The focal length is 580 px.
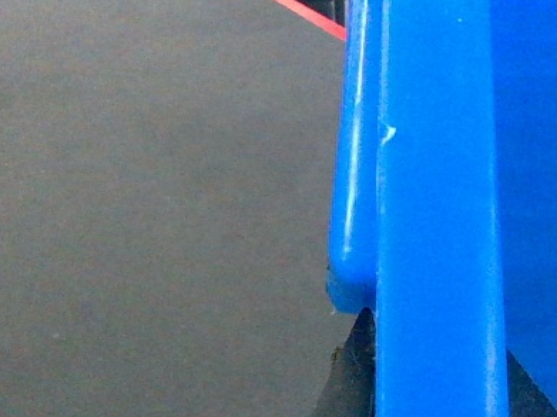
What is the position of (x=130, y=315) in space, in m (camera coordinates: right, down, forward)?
(-0.112, 0.082, 0.463)

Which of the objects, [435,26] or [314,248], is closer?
[435,26]

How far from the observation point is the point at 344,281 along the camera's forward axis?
7.8 cm

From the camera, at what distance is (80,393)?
40.8 cm

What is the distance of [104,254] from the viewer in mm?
528

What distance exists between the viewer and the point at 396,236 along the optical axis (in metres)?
0.068

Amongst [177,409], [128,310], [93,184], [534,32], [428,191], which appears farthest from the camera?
[93,184]

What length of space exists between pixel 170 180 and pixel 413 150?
559 millimetres

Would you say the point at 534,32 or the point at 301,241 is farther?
the point at 301,241

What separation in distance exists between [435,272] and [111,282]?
1.509ft

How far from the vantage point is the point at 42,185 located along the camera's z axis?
24.83 inches

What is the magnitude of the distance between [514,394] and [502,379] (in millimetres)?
11

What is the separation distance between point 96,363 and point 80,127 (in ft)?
1.253

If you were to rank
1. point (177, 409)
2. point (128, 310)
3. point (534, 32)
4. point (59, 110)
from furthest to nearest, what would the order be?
point (59, 110) > point (128, 310) > point (177, 409) > point (534, 32)

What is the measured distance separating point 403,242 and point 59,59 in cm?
92.6

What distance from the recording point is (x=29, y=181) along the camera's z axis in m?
0.641

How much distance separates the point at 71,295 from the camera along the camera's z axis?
1.604 feet

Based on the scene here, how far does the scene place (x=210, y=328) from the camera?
0.444m

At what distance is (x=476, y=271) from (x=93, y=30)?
1002 mm

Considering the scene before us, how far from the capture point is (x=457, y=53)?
74 mm

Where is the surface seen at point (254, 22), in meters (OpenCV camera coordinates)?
(-0.036, -0.303, 0.937)

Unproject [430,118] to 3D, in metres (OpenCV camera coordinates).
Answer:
(0.020, -0.012, 0.071)

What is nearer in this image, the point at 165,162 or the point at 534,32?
the point at 534,32
